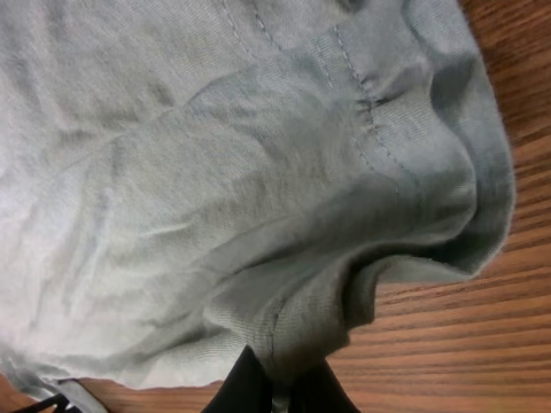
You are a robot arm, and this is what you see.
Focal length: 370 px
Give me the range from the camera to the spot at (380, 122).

3.6 inches.

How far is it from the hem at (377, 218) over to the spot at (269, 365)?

2.3 inches.

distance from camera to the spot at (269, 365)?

2.8 inches.

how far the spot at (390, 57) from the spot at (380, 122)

0.6 inches.

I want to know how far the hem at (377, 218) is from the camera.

4.4 inches.

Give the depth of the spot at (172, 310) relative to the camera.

7.9 inches.

